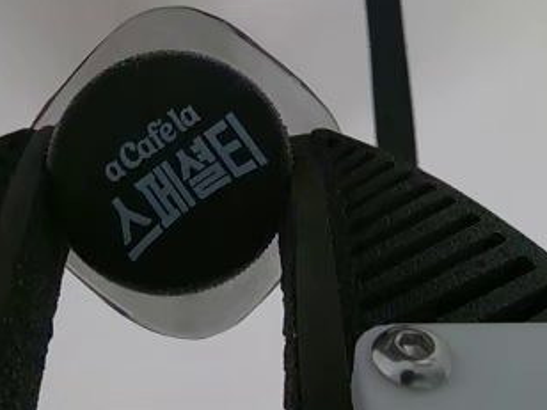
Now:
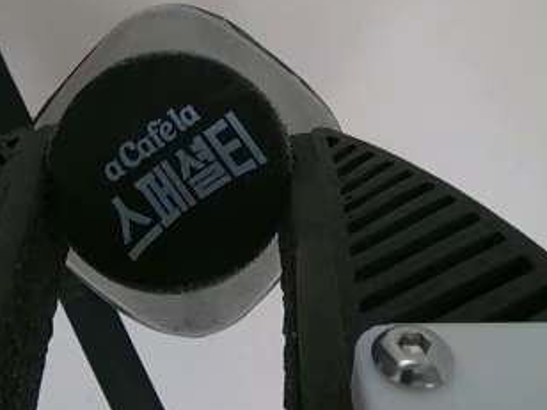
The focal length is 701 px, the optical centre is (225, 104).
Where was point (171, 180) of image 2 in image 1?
moved
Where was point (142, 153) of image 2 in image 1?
moved
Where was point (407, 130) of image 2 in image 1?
out of view
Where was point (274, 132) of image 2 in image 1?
on the gripper
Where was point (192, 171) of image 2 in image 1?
moved
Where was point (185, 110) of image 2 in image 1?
moved
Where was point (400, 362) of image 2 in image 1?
on the gripper
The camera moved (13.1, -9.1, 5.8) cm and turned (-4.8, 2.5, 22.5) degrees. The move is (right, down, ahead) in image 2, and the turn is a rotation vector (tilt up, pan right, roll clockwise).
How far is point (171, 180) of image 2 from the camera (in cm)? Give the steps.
Same point in image 1: it moved, so can't triangulate
Depth by eye ~ 10.5 cm
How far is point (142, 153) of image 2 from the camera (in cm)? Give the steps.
Same point in image 1: it moved, so can't triangulate
Depth by eye ~ 10.5 cm
